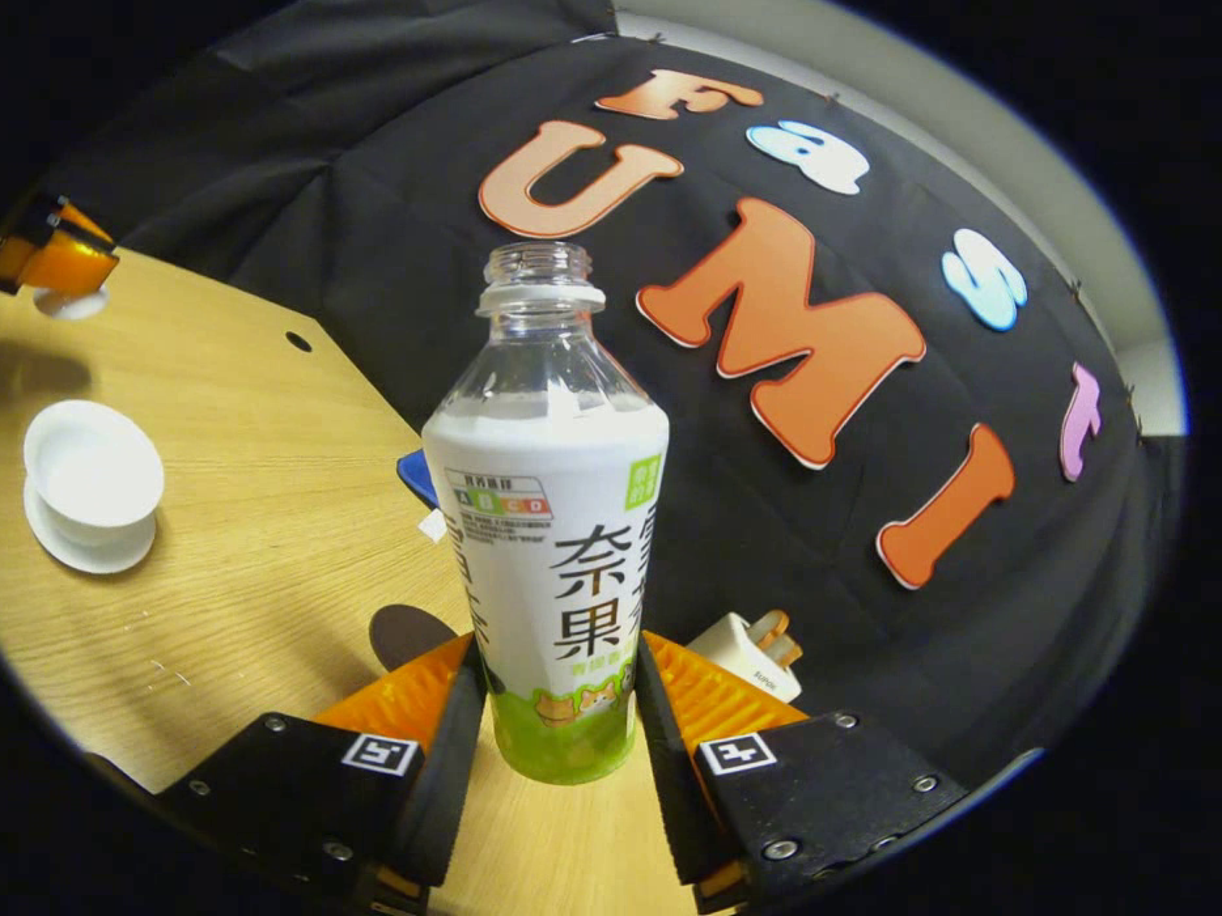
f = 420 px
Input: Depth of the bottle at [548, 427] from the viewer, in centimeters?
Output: Approx. 8.1 centimeters.
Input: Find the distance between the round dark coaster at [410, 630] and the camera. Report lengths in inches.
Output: Approx. 11.4 inches.
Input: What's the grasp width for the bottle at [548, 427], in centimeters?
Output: Approx. 4.9 centimeters.
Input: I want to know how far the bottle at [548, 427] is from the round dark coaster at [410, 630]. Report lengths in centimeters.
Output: Approx. 28.5 centimeters.
